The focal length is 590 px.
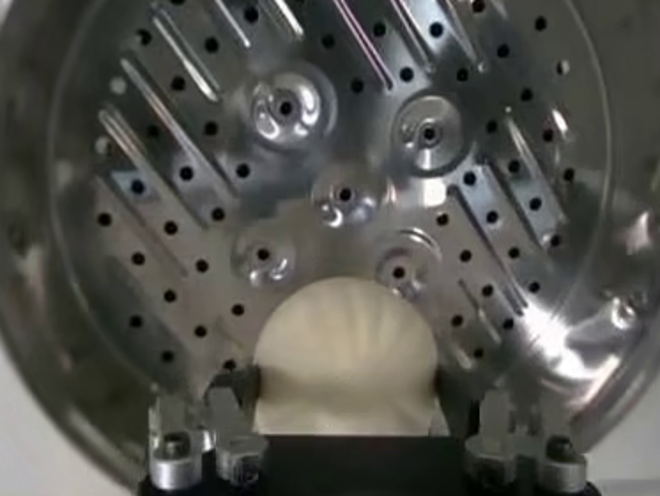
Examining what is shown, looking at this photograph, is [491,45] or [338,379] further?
[491,45]

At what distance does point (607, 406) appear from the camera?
0.26 meters

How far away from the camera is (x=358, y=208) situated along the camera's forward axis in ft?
0.99

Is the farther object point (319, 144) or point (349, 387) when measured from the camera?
point (319, 144)

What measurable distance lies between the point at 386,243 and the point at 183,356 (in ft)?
0.40

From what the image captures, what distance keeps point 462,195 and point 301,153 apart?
0.09 meters

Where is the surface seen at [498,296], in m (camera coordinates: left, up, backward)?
(-0.093, -0.027, -0.327)

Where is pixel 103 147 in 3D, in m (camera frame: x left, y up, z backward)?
(0.106, 0.047, -0.274)

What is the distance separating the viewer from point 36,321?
0.24m

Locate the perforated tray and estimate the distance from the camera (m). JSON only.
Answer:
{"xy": [342, 181], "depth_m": 0.296}

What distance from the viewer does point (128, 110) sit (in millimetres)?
271

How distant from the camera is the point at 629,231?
0.991 feet

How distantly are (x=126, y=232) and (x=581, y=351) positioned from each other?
237mm

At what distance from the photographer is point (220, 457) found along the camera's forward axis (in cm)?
14.7

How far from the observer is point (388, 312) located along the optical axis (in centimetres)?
24.0

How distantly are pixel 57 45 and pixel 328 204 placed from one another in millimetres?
140

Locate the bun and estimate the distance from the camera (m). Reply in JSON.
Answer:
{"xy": [344, 358], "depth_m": 0.231}

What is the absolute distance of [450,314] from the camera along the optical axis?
12.74 inches
